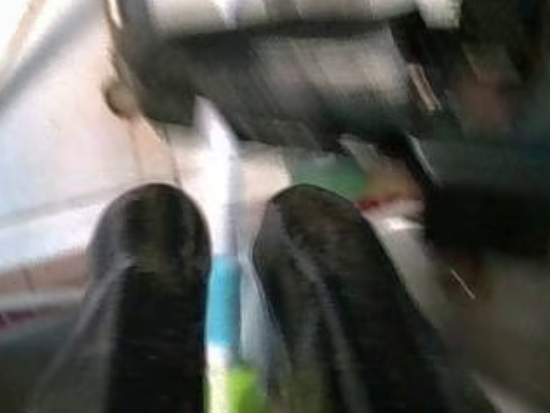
From the lens, pixel (301, 49) is about 0.129 m away.
Measured from the camera, pixel (122, 333) is 0.065 m away.
Between pixel (134, 162) and pixel (120, 361), the one closer to the camera is pixel (120, 361).
Pixel (108, 368) and pixel (251, 331) differ in depth, and the closer of them is pixel (108, 368).
By my estimate, pixel (524, 412) is 0.506 m from the camera.
The segment joining pixel (120, 361) and pixel (122, 333) has a length of 0.003 m.
